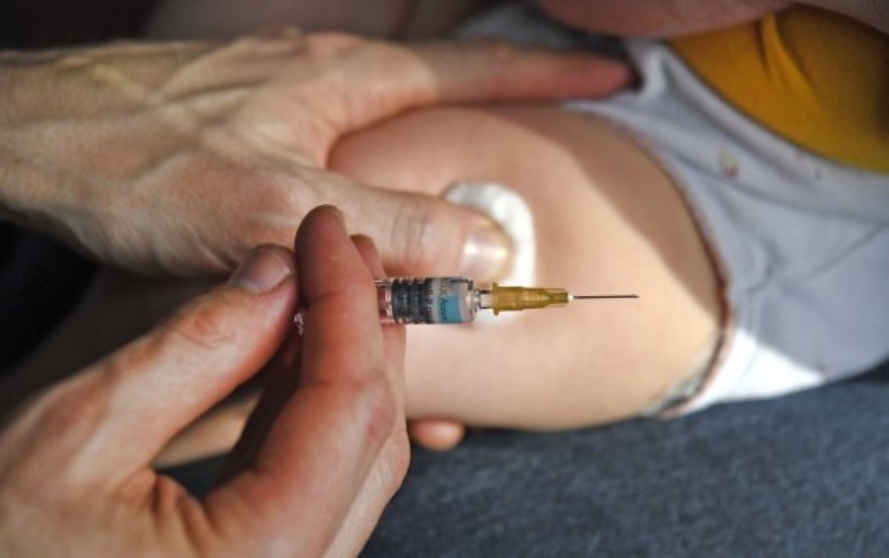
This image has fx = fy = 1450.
| the needle estimated length | 16 millimeters |
| camera range to the white cotton pad | 400 millimeters |
